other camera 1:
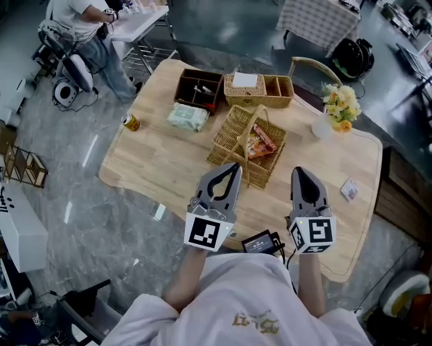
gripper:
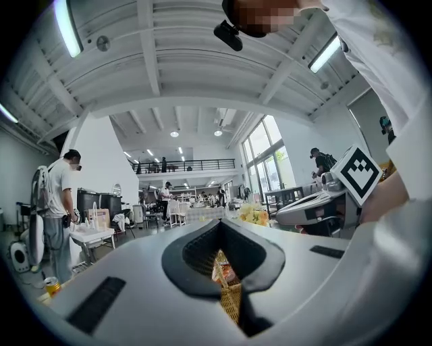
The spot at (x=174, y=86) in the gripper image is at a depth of 4.3 ft.
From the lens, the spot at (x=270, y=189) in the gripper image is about 15.3 ft away.
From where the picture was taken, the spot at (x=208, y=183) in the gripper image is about 22.3 ft away.
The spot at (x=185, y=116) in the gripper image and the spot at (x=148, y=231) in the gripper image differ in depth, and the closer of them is the spot at (x=148, y=231) in the gripper image.
